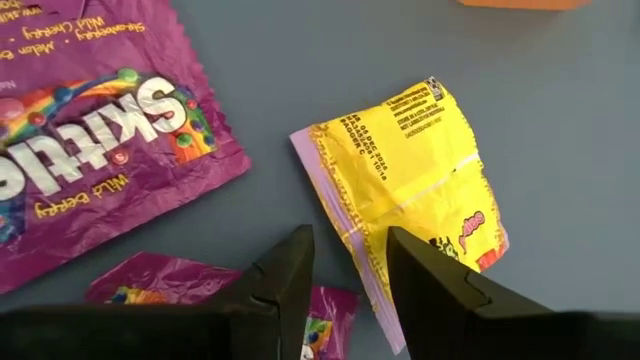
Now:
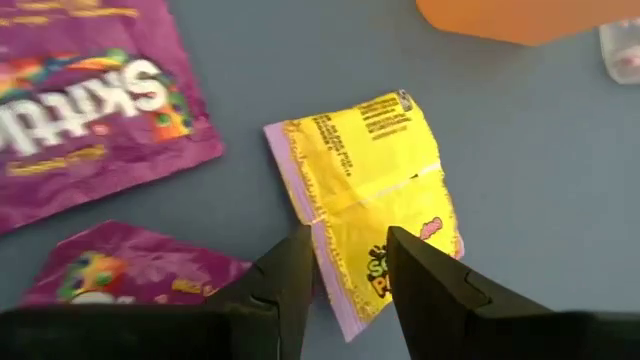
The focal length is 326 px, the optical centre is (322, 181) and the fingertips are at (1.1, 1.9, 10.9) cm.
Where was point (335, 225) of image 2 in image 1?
[373, 232]
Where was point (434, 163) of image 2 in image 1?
[472, 154]
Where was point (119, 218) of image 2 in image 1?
[150, 249]
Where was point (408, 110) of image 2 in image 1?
[440, 99]
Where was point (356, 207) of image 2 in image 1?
[395, 212]
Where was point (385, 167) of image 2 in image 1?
[421, 165]
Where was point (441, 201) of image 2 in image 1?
[482, 194]
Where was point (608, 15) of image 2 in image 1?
out of view
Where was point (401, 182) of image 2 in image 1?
[439, 179]
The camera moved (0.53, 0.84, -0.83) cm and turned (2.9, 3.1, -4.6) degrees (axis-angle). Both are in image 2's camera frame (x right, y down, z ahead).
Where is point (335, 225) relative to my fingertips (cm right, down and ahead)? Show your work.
Same point in image 1: (373, 232)
Lens distortion: small
Without the rotation = (373, 232) rotated by (-2.9, -3.1, 4.6) degrees = (351, 252)
Shift in y = 252 - 225 = 27 px
Pixels from centre = 252 - 181 = 71 px
Depth = (focal length × move down - pixels from centre × move ahead) / shift = (326 × 0.84 - 71 × (-0.83)) / 27 = (273.84 - (-58.93)) / 27 = 332.77 / 27 = 12.3 cm
Right of the camera = (x - centre x) × depth / focal length = (335 - 322) × 12.3 / 326 = 0.5 cm
Down from the camera = (y - centre y) × depth / focal length = (225 - 181) × 12.3 / 326 = 1.7 cm
Offset = (right, down, depth) - fingertips = (0.5, 1.7, 12.3) - (1.1, 1.9, 10.9) = (-0.6, -0.2, 1.4) cm
Would the fingertips close on that exact spot? maybe
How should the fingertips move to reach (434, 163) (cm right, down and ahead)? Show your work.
Same point in image 1: (472, 154)
Lens distortion: small
Without the rotation = (472, 154) rotated by (-2.9, -3.1, 4.6) degrees = (452, 182)
Shift in y = 182 - 163 = 19 px
Pixels from centre = 182 - 181 = 1 px
Depth = (focal length × move down - pixels from centre × move ahead) / shift = (326 × 0.84 - 1 × (-0.83)) / 19 = (273.84 - (-0.83)) / 19 = 274.67 / 19 = 14.5 cm
Right of the camera = (x - centre x) × depth / focal length = (434 - 322) × 14.5 / 326 = 5.0 cm
Down from the camera = (y - centre y) × depth / focal length = (163 - 181) × 14.5 / 326 = -0.8 cm
Offset = (right, down, depth) - fingertips = (5.0, -0.8, 14.5) - (1.1, 1.9, 10.9) = (3.9, -2.7, 3.6) cm
Would the fingertips close on that exact spot? no
